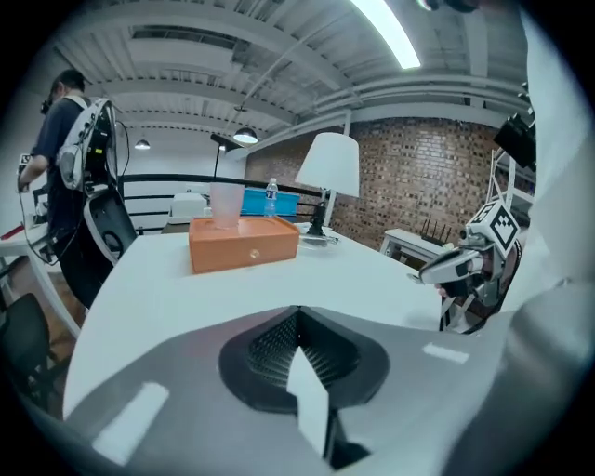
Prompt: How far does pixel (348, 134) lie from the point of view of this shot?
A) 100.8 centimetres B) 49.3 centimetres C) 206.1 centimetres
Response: C) 206.1 centimetres

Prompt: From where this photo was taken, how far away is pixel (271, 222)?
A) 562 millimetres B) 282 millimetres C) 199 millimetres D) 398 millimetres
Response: D) 398 millimetres

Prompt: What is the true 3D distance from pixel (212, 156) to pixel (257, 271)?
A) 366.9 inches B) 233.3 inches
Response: B) 233.3 inches

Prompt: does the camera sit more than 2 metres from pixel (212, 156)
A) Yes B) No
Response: A) Yes

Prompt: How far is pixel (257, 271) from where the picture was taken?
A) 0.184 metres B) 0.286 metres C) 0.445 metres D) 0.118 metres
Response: B) 0.286 metres

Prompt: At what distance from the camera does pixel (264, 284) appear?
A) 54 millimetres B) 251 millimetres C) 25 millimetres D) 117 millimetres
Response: B) 251 millimetres

